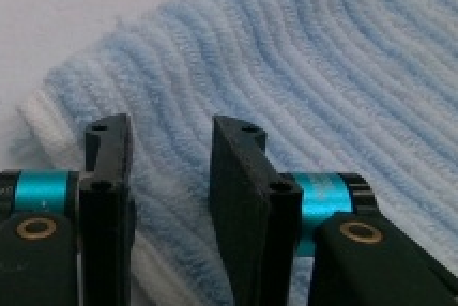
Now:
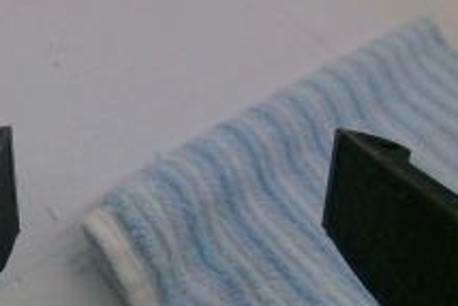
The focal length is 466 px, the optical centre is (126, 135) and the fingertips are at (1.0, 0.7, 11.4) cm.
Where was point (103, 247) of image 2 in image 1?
[40, 137]
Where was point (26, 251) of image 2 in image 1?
out of view
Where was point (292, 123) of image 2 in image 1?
out of view
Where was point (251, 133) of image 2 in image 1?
out of view
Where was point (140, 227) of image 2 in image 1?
[85, 112]
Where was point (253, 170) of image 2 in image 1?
[247, 33]
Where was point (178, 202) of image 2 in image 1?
[137, 76]
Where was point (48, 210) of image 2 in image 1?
out of view
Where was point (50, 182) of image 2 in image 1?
out of view
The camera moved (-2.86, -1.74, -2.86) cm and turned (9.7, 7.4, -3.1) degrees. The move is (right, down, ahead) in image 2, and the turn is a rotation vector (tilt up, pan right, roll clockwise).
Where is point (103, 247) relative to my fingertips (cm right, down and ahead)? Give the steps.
Match in image 1: (40, 137)
Lens distortion: small
With the camera's turn undone = (40, 137) rotated by (-9.7, -7.4, 3.1) degrees = (-28, 212)
Parallax in x = -28 − 103 = -131 px
Pixels from centre = -28 − 126 = -154 px
Depth = (focal length × move right − pixels from centre × move ahead) ÷ parallax = (466 × (-2.86) − (-154) × (-2.86)) ÷ (-131) = (-1332.76 − 440.44) ÷ (-131) = -1773.2 ÷ (-131) = 13.5 cm
Right of the camera = (x − centre x) × depth ÷ focal length = (103 − 126) × 13.5 ÷ 466 = -0.7 cm
Down from the camera = (y − centre y) × depth ÷ focal length = (247 − 135) × 13.5 ÷ 466 = 3.2 cm
Offset = (right, down, depth) − fingertips = (-0.7, 3.2, 13.5) − (1.0, 0.7, 11.4) = (-1.7, 2.5, 2.1) cm
Between the fingers? no
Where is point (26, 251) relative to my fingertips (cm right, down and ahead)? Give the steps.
Match in image 1: out of view, so can't triangulate
Estimated depth ≈ 14.1 cm
Right of the camera = (x − centre x) × depth ÷ focal length = (26 − 126) × 14.1 ÷ 466 = -3.0 cm
Down from the camera = (y − centre y) × depth ÷ focal length = (251 − 135) × 14.1 ÷ 466 = 3.5 cm
Offset = (right, down, depth) − fingertips = (-3.0, 3.5, 14.1) − (1.0, 0.7, 11.4) = (-4.0, 2.8, 2.7) cm
Between the fingers? no
